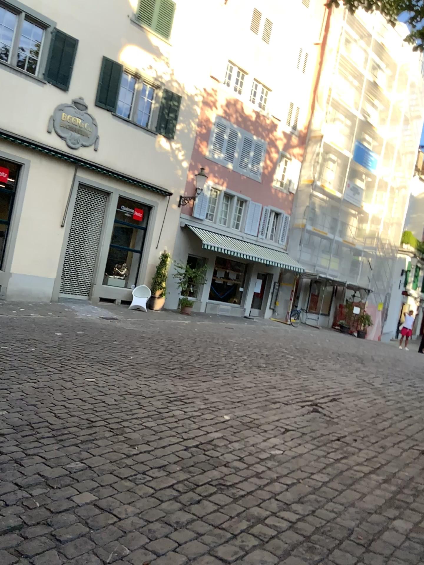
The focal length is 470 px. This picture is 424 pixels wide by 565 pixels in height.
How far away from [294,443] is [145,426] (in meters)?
1.30

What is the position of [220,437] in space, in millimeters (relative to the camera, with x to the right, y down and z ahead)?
(83, 1395, 4070)

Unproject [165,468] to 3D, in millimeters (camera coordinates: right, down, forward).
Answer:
(-317, 1331, 3258)

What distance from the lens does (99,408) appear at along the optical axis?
4.49 m

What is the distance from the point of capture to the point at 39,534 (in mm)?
2291

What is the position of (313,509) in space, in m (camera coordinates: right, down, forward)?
(0.62, 1.41, 2.82)

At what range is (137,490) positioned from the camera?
9.40 feet

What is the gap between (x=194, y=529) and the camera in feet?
8.09

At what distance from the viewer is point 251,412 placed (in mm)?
4941

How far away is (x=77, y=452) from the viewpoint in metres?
3.33

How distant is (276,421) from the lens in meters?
4.70

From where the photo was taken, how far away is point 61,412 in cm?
422

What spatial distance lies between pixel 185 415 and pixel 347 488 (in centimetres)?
183

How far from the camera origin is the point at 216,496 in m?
2.88
